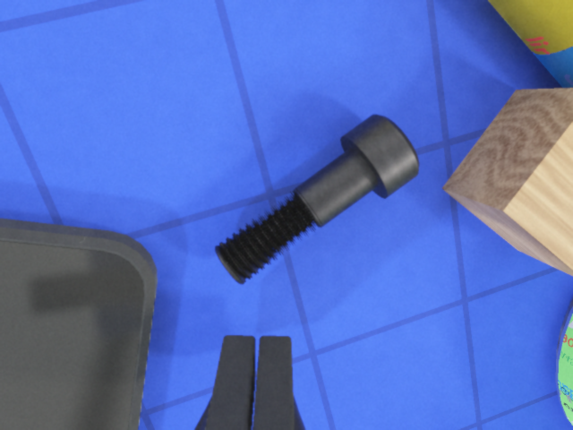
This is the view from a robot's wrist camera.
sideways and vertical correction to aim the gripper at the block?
5.2 cm right, then 4.0 cm up

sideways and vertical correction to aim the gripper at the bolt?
1.4 cm right, then 3.6 cm up

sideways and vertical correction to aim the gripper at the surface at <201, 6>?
0.9 cm left, then 7.0 cm up

